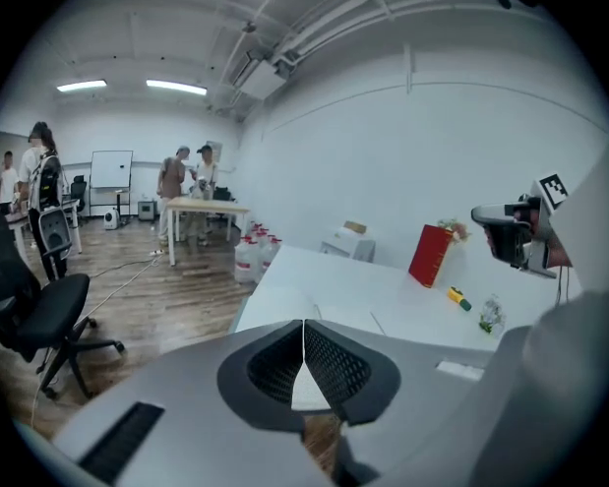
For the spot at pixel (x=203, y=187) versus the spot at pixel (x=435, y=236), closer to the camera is the spot at pixel (x=435, y=236).
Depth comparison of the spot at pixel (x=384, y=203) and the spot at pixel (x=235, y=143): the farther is the spot at pixel (x=235, y=143).
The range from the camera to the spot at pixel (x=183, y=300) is 111.0 centimeters.
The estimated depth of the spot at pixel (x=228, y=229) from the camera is 269.2 centimeters.
